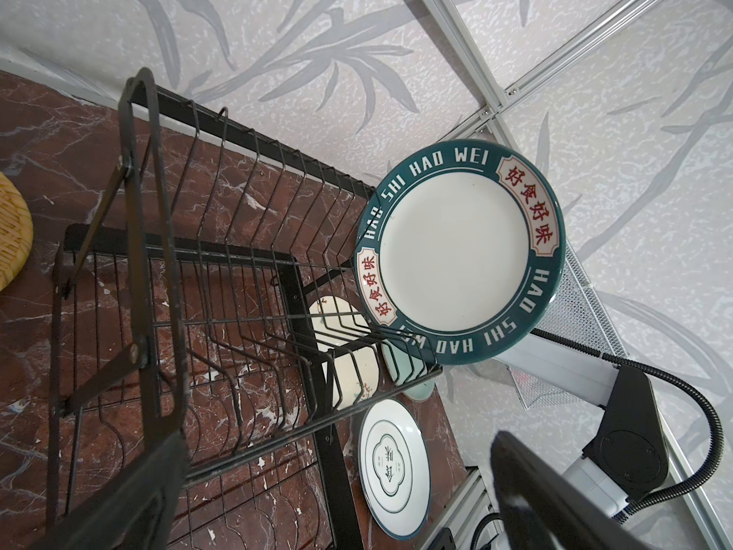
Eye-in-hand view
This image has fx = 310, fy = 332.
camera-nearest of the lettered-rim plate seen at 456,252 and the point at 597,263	lettered-rim plate seen at 456,252
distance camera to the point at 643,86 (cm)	64
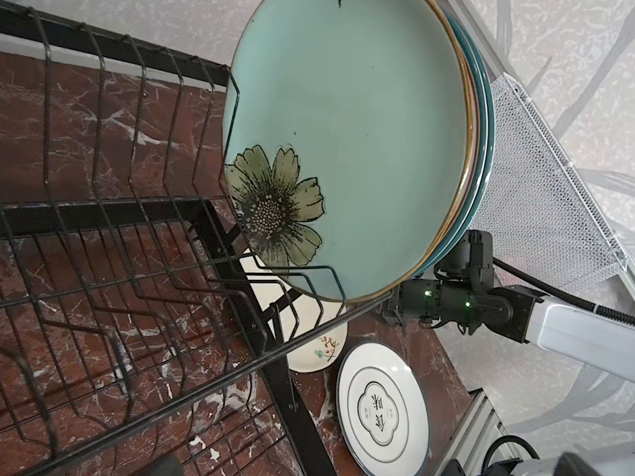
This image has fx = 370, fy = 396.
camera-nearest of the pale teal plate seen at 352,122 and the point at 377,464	pale teal plate seen at 352,122
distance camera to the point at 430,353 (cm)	73
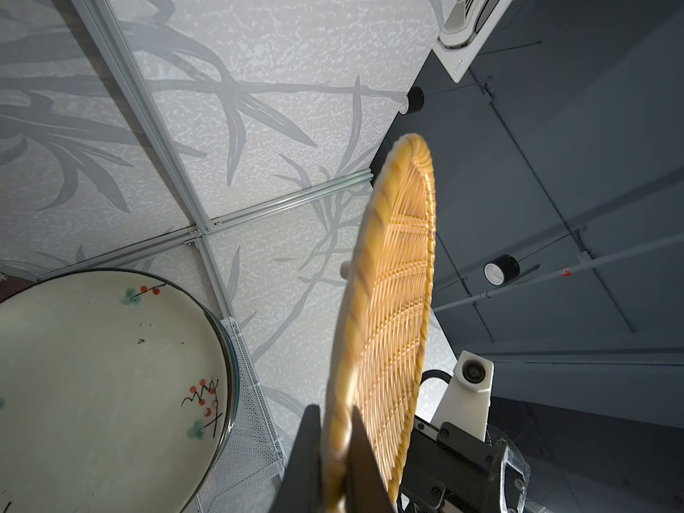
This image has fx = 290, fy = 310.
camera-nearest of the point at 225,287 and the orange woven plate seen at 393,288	orange woven plate seen at 393,288
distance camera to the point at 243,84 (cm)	49
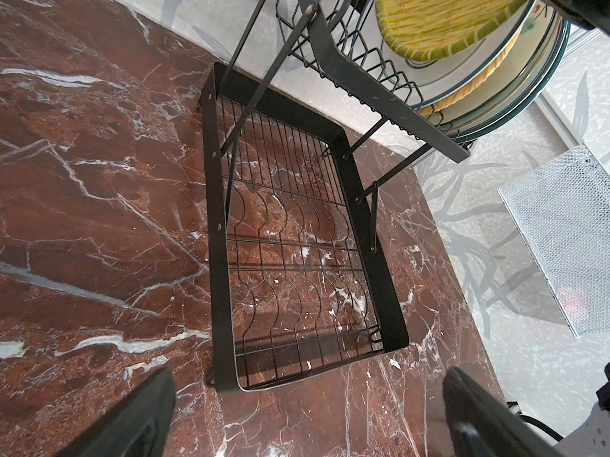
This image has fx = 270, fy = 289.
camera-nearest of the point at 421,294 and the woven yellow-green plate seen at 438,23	woven yellow-green plate seen at 438,23
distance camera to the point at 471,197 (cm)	83
